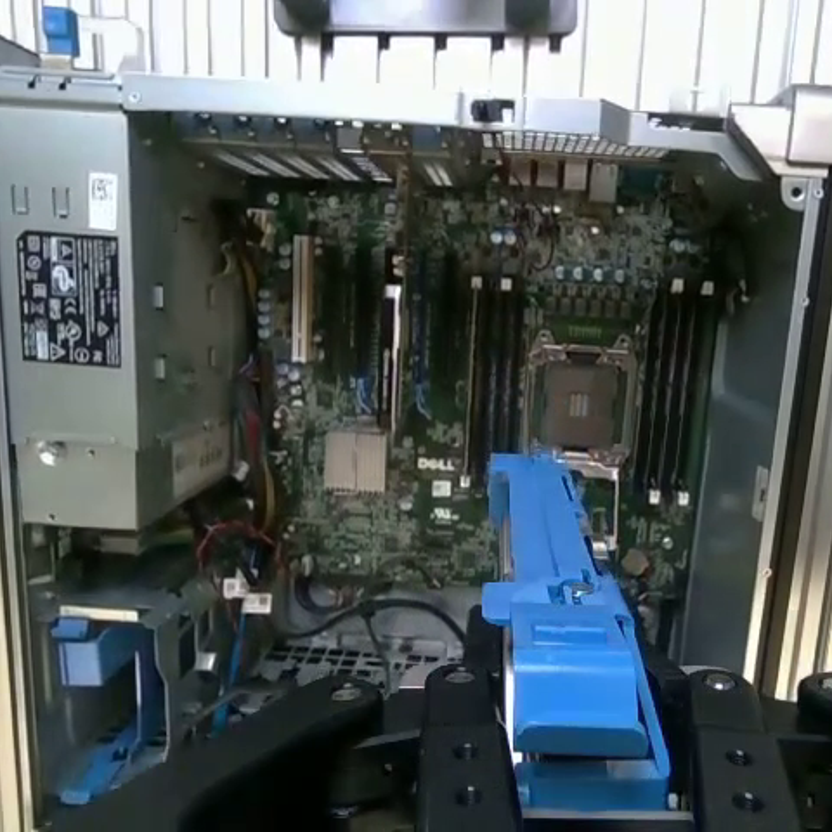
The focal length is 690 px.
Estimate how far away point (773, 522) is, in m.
0.355
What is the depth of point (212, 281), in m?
0.424
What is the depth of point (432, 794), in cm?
8.5
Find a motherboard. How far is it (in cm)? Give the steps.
Position in the image: (444, 330)
Opposite edges: (273, 396), (708, 386)
Apparent size = sqrt((708 - 273)^2 + (396 - 386)^2) = 435 px
Actual size: about 31.1 cm
Depth = focal length * actual size / apparent size = 690 * 31.1 / 435 = 49.3 cm
